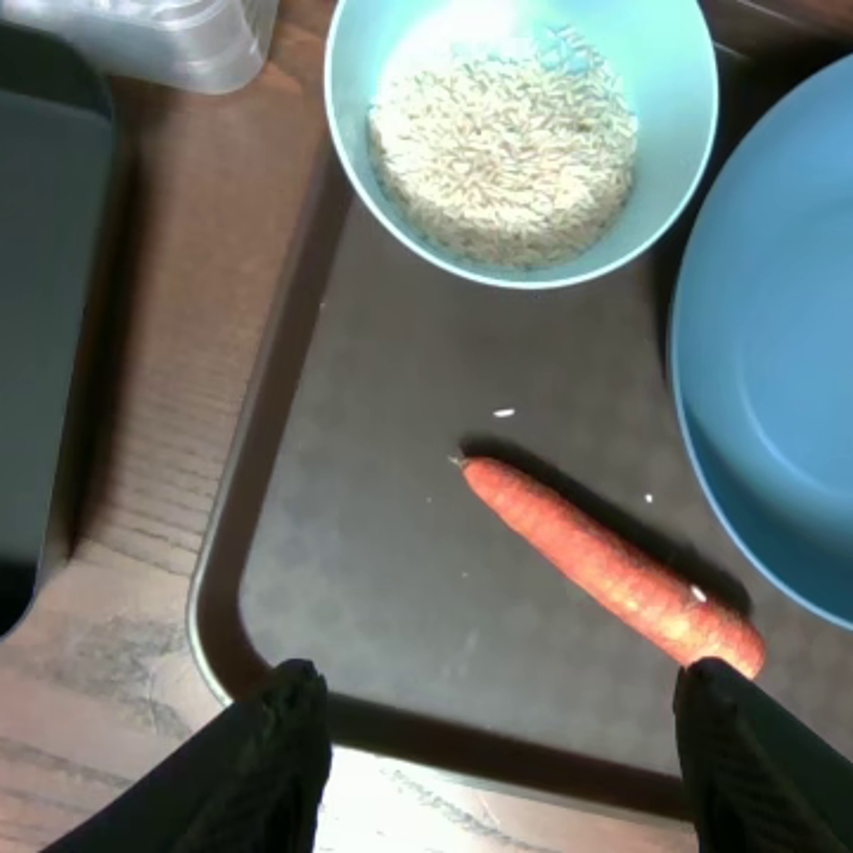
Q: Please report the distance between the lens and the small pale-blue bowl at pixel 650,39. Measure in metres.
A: 0.250 metres
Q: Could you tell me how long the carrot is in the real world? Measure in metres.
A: 0.125 metres
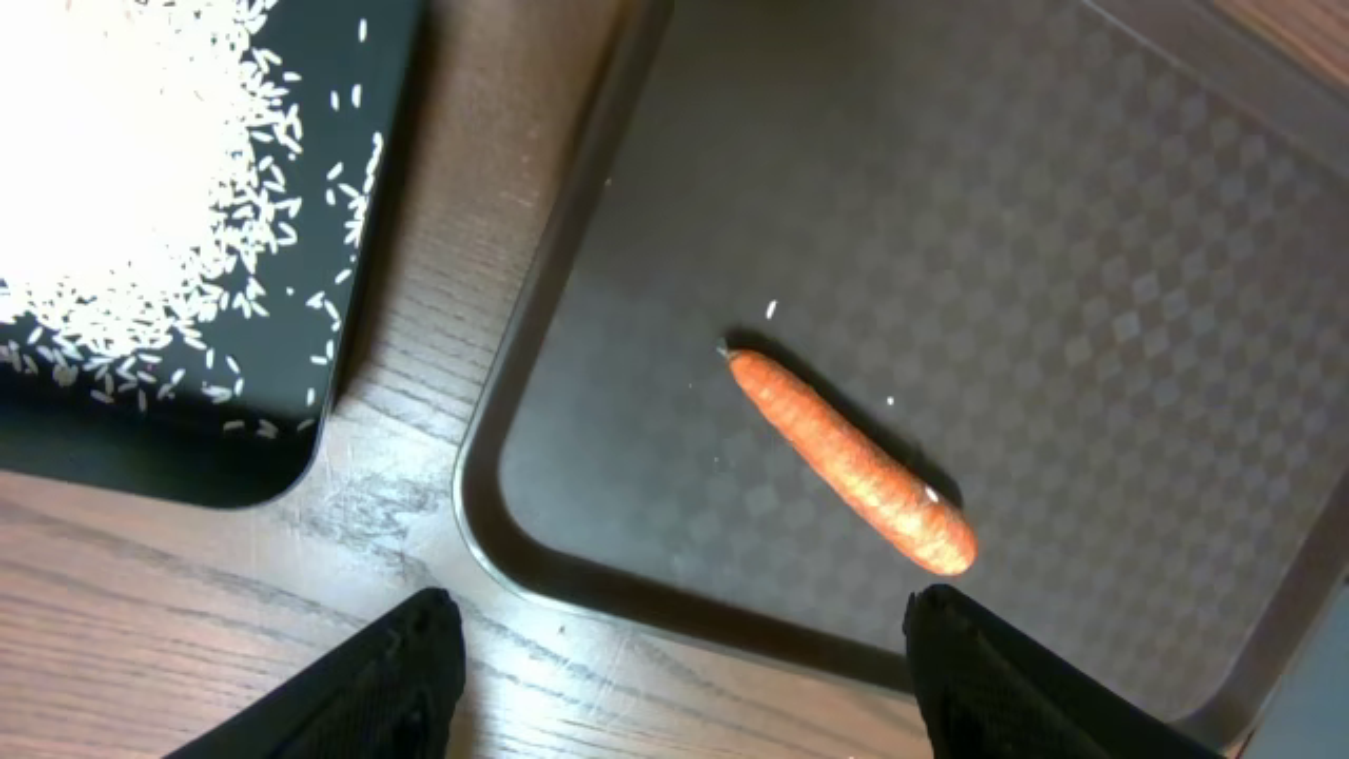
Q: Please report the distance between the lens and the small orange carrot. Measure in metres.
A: 0.259 metres
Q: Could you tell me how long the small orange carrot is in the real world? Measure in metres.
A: 0.127 metres
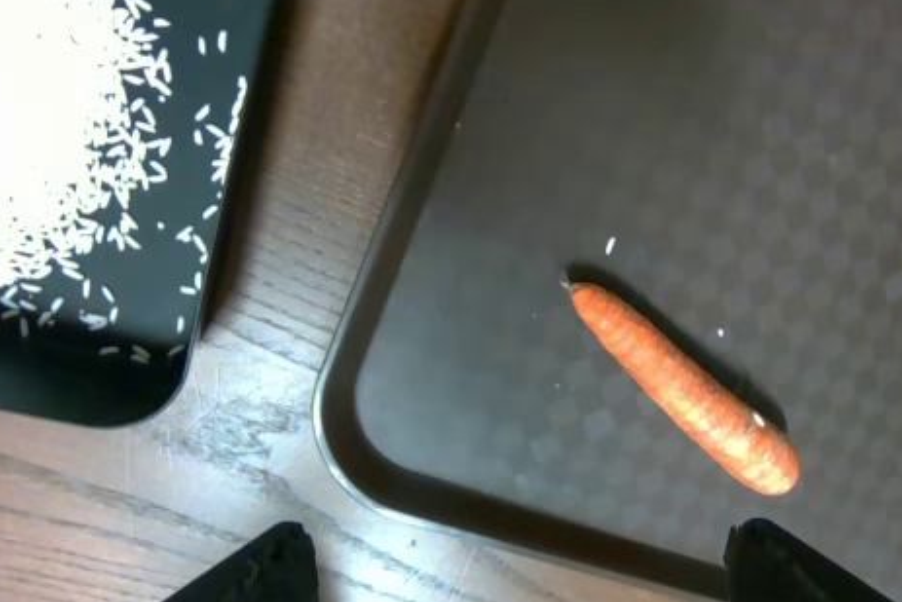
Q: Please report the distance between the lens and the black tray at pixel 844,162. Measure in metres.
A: 0.265 metres
